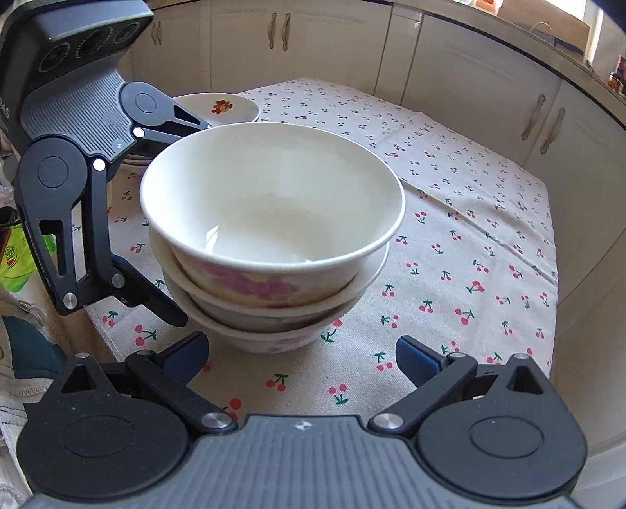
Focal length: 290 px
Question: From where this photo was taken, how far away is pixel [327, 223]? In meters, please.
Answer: roughly 0.149 meters

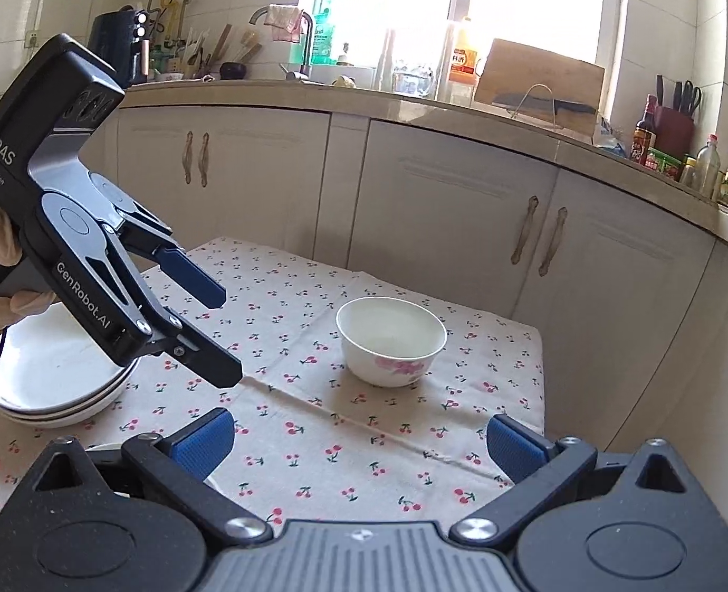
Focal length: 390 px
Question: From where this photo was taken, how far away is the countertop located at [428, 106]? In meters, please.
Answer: roughly 0.647 meters

